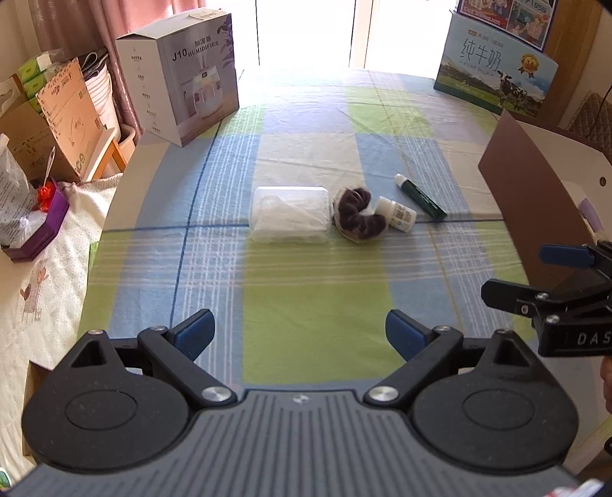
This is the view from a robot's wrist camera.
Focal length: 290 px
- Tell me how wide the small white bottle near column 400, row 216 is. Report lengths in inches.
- 1 in
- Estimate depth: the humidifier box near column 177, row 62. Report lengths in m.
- 0.28 m
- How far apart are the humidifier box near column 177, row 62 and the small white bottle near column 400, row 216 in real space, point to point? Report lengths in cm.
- 33 cm
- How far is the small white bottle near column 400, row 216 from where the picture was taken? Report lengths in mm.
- 294 mm
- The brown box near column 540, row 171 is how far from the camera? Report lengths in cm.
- 24 cm
